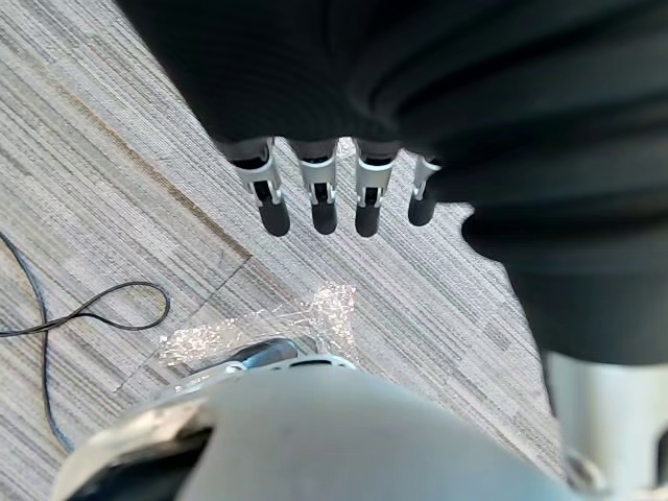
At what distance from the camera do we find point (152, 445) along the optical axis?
0.402 ft

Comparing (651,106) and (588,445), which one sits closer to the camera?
(651,106)

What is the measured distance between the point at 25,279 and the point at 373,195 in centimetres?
59.6

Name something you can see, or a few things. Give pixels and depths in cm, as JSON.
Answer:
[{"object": "carpeted floor", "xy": [124, 135], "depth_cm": 50.9}]

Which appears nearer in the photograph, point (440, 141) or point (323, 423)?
point (440, 141)

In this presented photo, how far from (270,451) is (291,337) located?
45.3cm

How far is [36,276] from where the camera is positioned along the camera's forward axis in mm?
484

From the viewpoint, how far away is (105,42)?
0.51m

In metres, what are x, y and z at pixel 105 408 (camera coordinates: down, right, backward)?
(0.231, -0.368, -0.490)

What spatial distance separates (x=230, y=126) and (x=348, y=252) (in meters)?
0.47

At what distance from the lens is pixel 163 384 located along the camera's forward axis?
50.5 centimetres

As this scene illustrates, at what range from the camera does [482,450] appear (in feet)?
0.31

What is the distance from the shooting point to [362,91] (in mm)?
66

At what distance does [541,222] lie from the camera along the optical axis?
6.0cm

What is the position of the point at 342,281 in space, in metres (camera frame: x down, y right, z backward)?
(0.037, 0.000, -0.556)

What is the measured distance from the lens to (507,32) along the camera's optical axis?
0.05m

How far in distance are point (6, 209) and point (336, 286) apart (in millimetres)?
526
